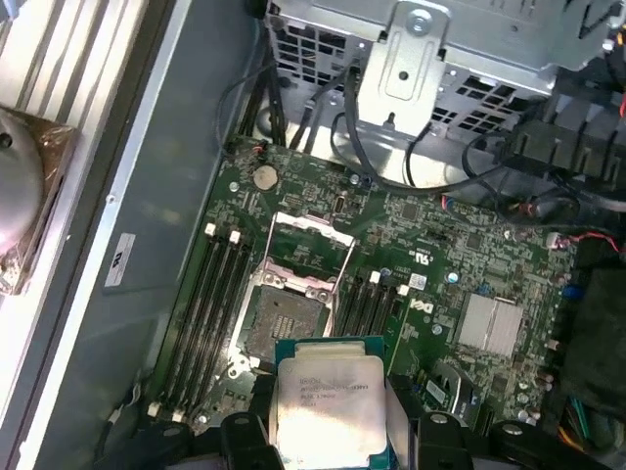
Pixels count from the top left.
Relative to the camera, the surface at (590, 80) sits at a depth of 0.245 m.
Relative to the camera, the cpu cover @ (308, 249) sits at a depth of 0.322 m.
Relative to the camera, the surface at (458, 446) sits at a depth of 0.095 m.
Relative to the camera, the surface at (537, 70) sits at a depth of 0.247 m.
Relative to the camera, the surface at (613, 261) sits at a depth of 0.285 m.
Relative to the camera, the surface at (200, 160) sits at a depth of 0.281 m.
